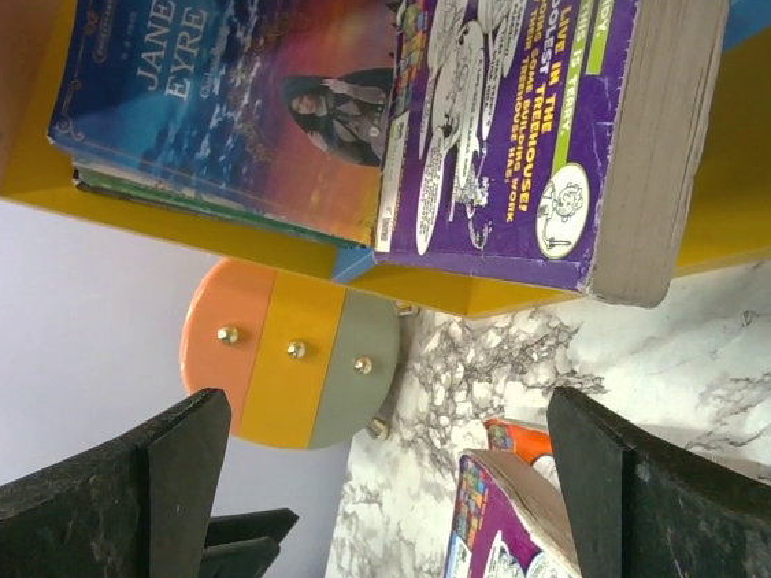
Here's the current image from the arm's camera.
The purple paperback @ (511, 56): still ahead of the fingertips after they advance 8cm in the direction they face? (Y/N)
Y
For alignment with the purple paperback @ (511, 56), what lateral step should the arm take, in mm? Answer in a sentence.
The sideways correction needed to align the end effector with the purple paperback @ (511, 56) is 38mm right.
